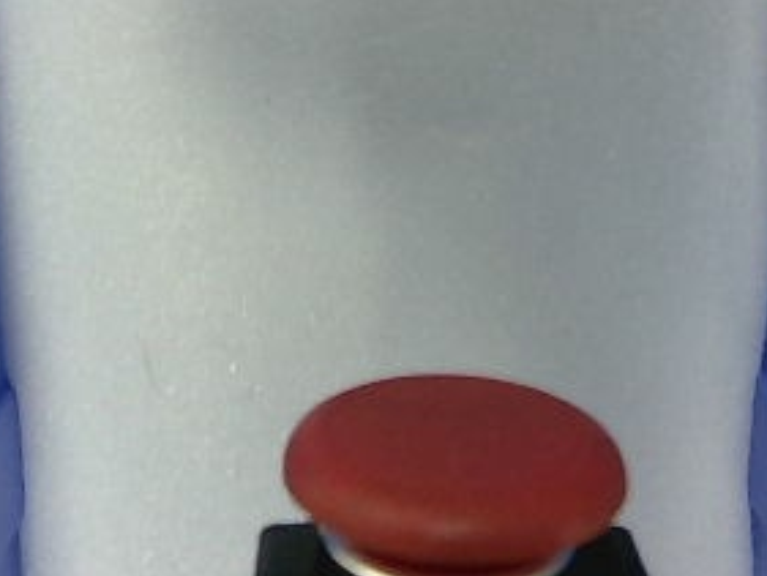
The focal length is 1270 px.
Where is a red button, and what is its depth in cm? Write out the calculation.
Position in the image: (462, 481)
Edges: (284, 467), (624, 493)
Size in pixels = sqrt((624 - 284)^2 + (493 - 467)^2) = 341 px
Actual size: about 3.9 cm
Distance = focal length * actual size / size in pixels = 1270 * 3.9 / 341 = 14.5 cm
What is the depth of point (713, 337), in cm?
28.4
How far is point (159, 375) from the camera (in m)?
0.28
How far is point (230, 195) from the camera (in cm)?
27.4
